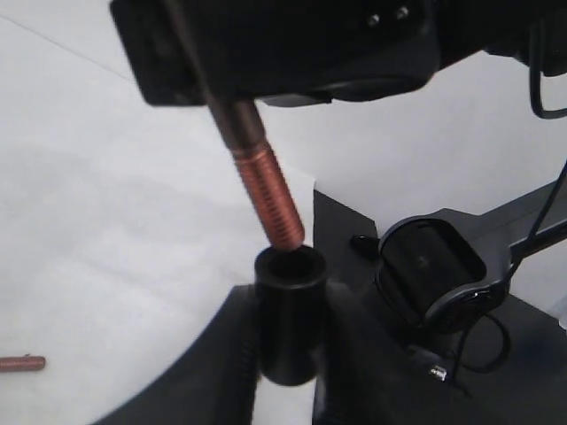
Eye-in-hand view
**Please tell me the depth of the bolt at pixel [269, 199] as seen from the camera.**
0.099 m

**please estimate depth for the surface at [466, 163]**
0.653 m

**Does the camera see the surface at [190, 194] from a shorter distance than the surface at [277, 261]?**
No

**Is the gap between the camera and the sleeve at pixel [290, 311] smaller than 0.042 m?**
No

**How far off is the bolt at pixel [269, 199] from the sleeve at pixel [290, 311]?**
0.026 m

